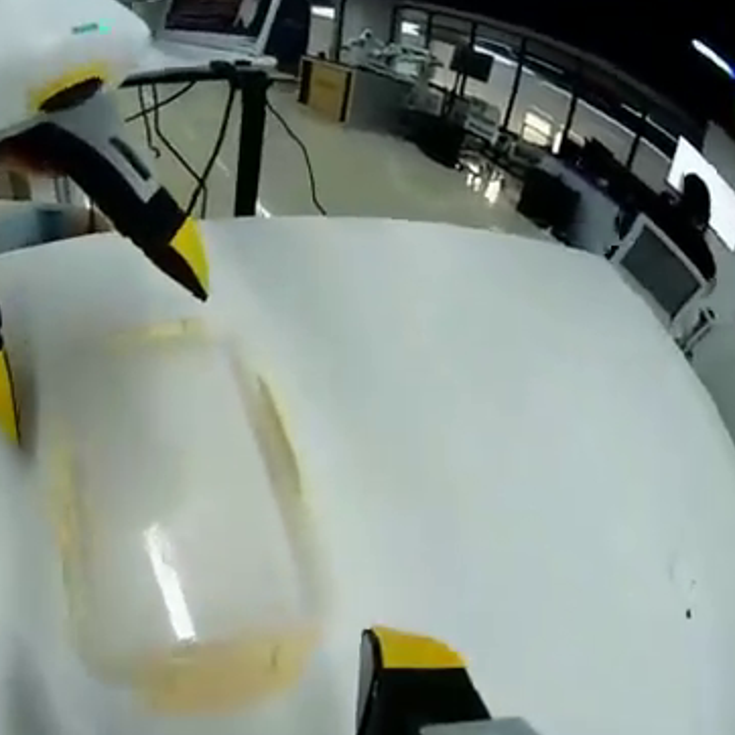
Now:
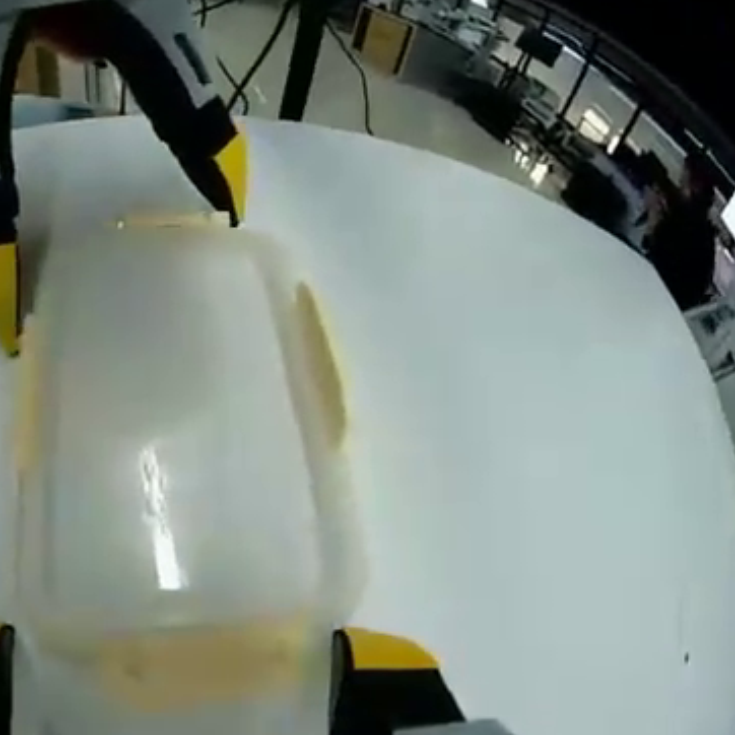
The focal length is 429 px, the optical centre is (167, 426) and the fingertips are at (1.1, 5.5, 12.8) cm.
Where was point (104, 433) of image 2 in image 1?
[116, 503]
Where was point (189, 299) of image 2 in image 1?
[166, 382]
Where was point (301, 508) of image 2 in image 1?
[277, 547]
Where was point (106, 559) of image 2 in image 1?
[131, 604]
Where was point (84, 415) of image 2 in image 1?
[98, 490]
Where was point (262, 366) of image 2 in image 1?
[236, 436]
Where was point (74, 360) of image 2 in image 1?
[81, 445]
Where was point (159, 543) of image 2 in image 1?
[173, 586]
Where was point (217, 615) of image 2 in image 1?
[222, 638]
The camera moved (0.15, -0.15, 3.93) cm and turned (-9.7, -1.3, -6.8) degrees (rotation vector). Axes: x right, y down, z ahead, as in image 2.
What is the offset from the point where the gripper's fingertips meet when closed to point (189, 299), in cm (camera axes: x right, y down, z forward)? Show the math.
Same point in image 1: (166, 382)
Lens distortion: too large to triangulate
Estimated depth ≈ 18.1 cm
Right of the camera ≈ 1.0 cm
Down from the camera ≈ -5.5 cm
Offset = (right, down, depth) − fingertips = (1.0, -5.5, 18.1) − (1.1, 5.5, 12.8) = (-0.1, -11.0, 5.3) cm
If I closed now, would that point be between the fingertips? no
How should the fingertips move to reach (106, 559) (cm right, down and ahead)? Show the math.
Same point in image 1: (131, 604)
Lens distortion: too large to triangulate
Estimated depth ≈ 13.3 cm
Right of the camera ≈ -2.0 cm
Down from the camera ≈ 4.3 cm
Offset = (right, down, depth) − fingertips = (-2.0, 4.3, 13.3) − (1.1, 5.5, 12.8) = (-3.1, -1.2, 0.5) cm
If I closed now, would that point be between the fingertips? maybe
